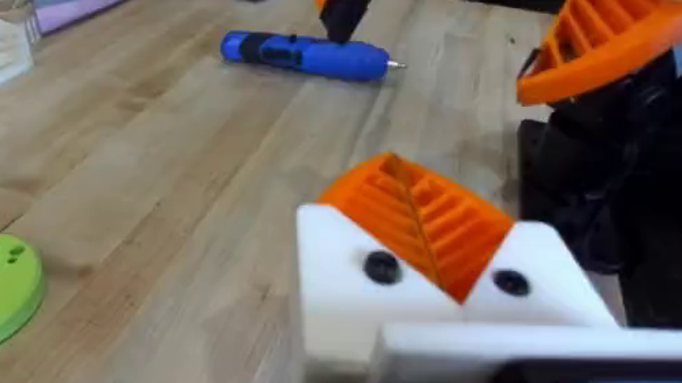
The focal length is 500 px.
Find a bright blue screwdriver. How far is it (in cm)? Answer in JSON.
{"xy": [302, 54], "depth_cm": 59.8}
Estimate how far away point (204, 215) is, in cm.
41.1
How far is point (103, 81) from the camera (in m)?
0.590
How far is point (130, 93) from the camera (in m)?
0.568
